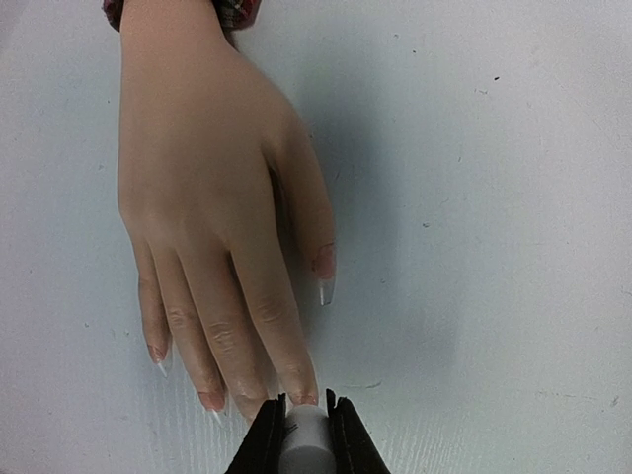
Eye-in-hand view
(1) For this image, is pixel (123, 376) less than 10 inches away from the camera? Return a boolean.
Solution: true
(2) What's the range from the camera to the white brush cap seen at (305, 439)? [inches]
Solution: 2.8
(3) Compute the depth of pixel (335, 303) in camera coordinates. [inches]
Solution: 5.6
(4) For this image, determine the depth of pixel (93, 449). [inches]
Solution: 5.6
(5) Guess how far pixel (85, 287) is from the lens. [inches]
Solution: 5.9
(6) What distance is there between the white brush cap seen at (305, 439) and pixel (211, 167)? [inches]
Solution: 3.6
